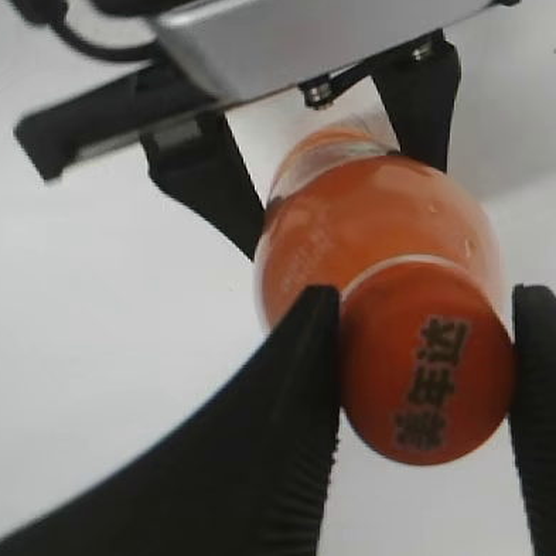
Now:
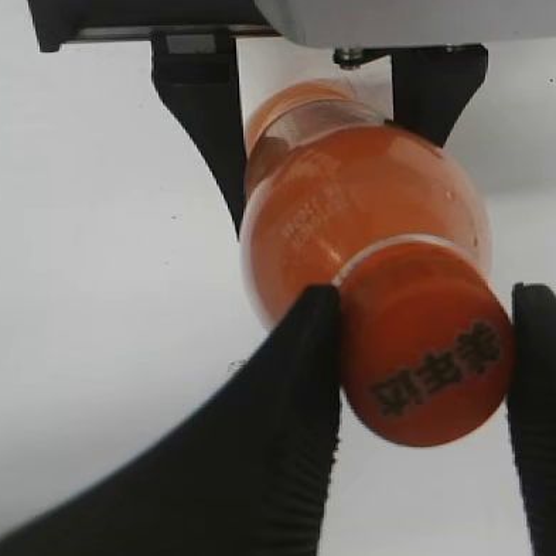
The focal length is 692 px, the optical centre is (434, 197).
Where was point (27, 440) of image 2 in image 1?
hidden
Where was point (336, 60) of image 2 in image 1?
[308, 104]
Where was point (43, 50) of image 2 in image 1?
[46, 179]
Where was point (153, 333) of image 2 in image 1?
hidden
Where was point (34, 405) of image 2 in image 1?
hidden
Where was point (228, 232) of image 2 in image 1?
hidden
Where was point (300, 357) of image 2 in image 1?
on the gripper
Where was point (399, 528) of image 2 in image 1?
hidden
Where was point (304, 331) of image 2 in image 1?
on the gripper
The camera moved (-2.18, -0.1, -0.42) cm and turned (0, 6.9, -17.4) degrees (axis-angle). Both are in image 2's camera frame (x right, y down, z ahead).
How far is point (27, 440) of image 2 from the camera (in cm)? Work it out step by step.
Match in image 1: hidden, so can't triangulate
Depth ≈ 33.7 cm
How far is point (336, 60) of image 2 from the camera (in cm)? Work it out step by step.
Match in image 1: (308, 104)
Lens distortion: small
Corrected for the turn = (308, 104) rotated by (0, -6.9, 17.4) degrees = (256, 54)
Parallax in x = 256 - 336 = -80 px
Pixels from centre = 256 - 434 = -178 px
Depth = (focal length × move right - pixels from centre × move ahead) / parallax = (692 × (-2.18) - (-178) × (-0.42)) / (-80) = (-1508.56 - 74.76) / (-80) = -1583.32 / (-80) = 19.8 cm
